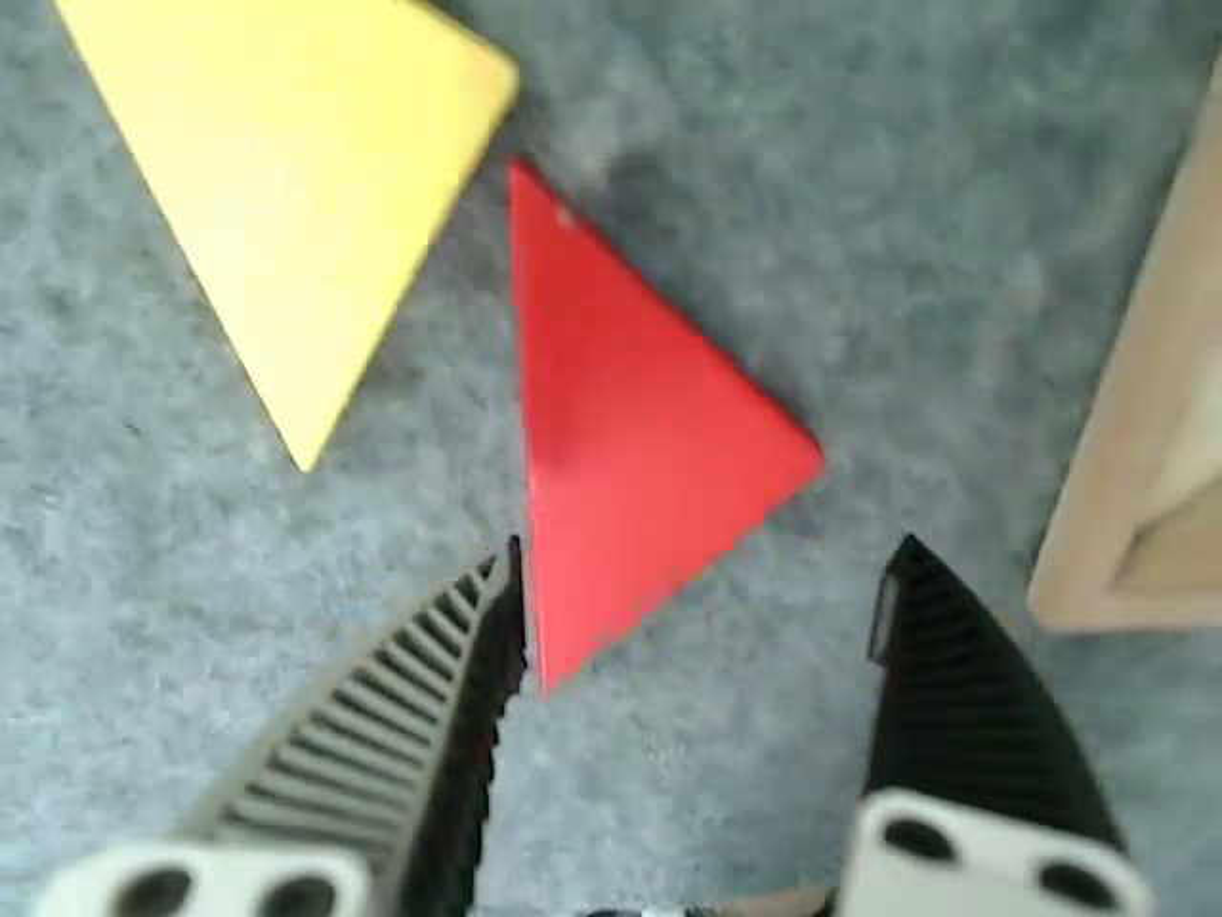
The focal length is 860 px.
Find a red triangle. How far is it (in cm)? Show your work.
Pixel: (631, 438)
Edge pixels: (525, 427), (783, 413)
Apparent span = √((783 − 525)² + (427 − 413)²) = 258 px
True span ≈ 4.2 cm
Depth = focal length × true span ÷ apparent span = 860 × 4.2 ÷ 258 = 14.0 cm
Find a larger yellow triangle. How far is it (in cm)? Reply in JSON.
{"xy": [289, 172], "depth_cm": 11.4}
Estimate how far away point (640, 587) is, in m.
0.157
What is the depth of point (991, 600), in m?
0.167
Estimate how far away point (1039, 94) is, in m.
0.119
